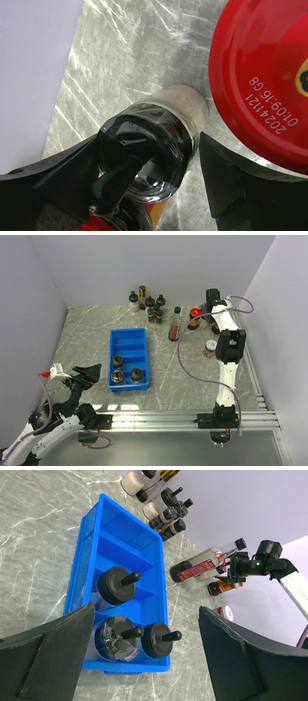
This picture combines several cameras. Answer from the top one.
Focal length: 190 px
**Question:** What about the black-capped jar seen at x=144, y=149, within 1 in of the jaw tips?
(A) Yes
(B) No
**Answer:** B

